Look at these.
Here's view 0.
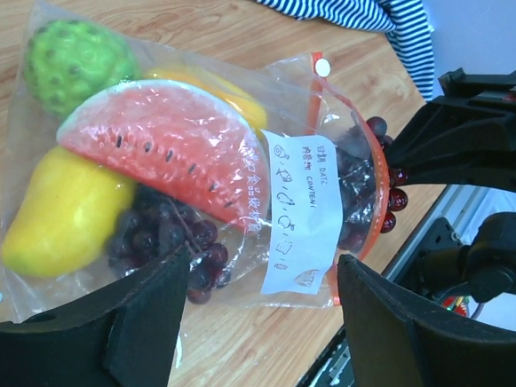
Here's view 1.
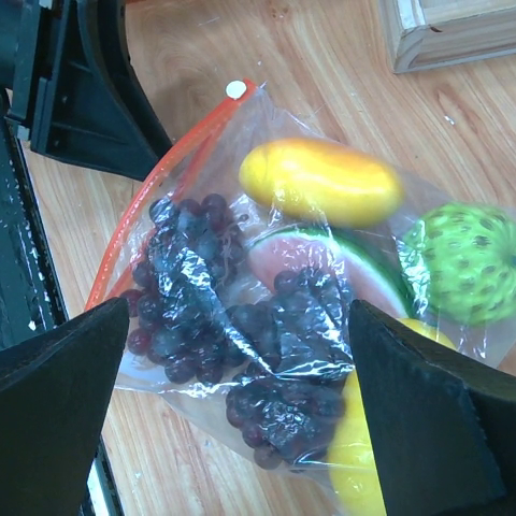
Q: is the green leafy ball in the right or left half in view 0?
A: left
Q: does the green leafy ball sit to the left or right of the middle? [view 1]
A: right
